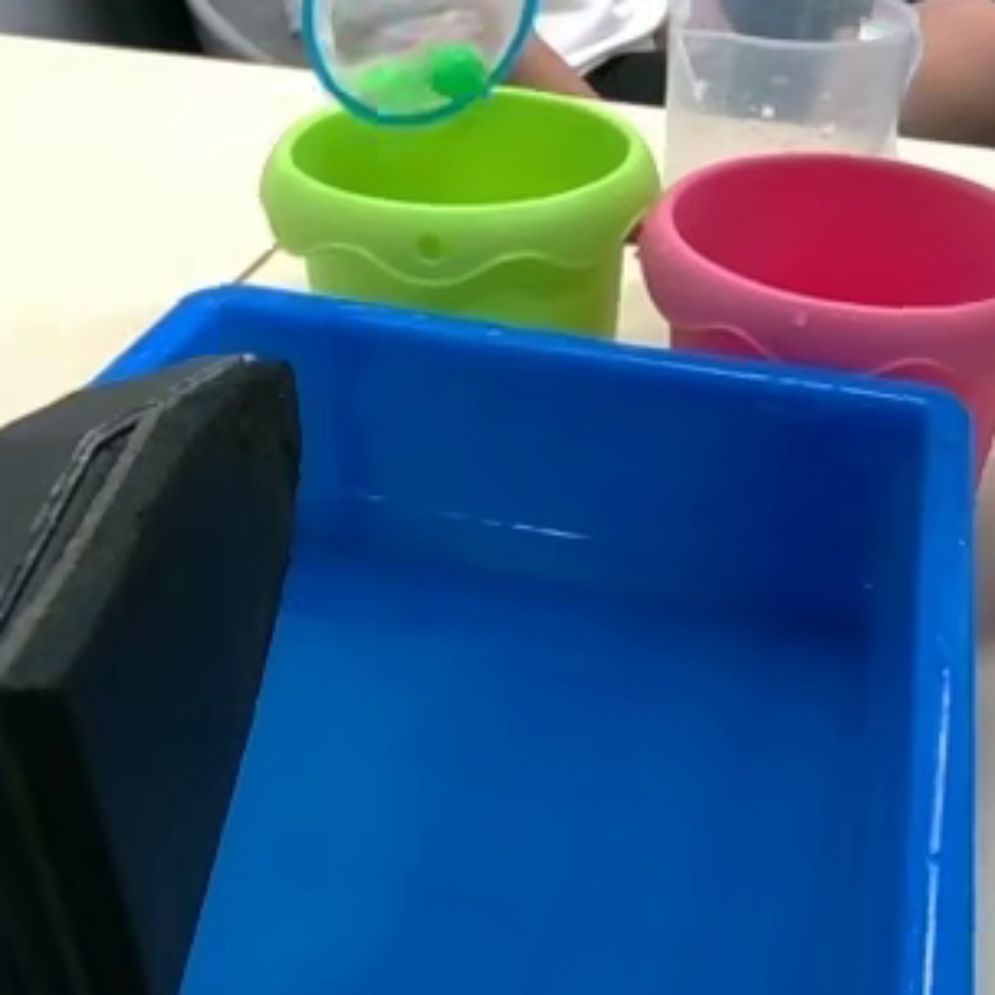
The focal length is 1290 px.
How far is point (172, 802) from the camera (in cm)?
7.0
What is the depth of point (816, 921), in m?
0.247
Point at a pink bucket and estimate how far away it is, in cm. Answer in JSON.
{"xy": [819, 261], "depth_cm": 37.4}
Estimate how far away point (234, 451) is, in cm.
8.2
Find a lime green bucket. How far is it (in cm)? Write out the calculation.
Position in the image: (497, 211)
Edge pixels: (272, 167), (632, 226)
Size in the image = √((632 − 272)² + (226 − 167)²) = 365 px
Real size ≈ 10.0 cm
Depth = focal length × real size / size in the image = 1290 × 10.0 / 365 = 35.3 cm
